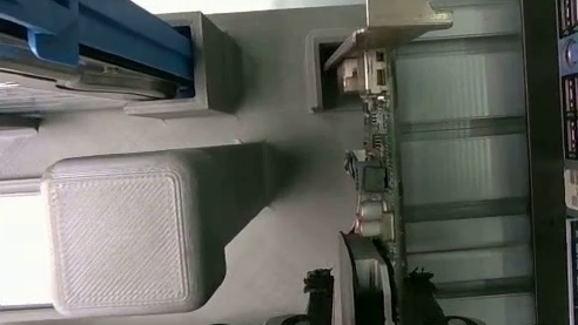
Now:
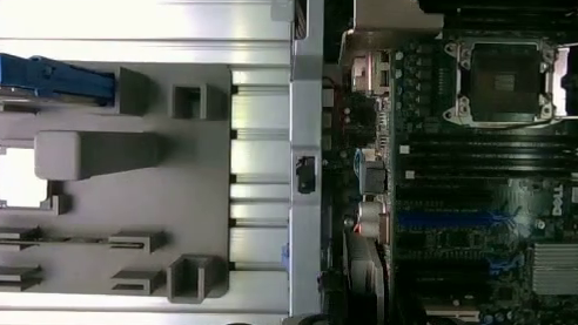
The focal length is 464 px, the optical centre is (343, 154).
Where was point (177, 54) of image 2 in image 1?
out of view
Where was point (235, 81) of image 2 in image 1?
hidden
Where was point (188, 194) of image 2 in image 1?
[332, 250]
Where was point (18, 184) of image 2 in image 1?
[18, 264]
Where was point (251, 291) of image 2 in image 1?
out of view
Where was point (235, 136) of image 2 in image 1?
[408, 137]
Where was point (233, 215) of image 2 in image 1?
hidden
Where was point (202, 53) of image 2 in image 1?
out of view
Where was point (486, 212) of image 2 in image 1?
out of view
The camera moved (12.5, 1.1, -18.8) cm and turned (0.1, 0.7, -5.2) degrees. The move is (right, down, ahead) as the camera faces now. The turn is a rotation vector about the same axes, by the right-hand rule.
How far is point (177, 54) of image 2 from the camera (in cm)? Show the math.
Same point in image 1: out of view, so can't triangulate
Depth by eye ≈ 40.9 cm
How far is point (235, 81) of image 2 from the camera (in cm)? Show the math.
Same point in image 1: hidden, so can't triangulate
Depth by eye ≈ 40.9 cm
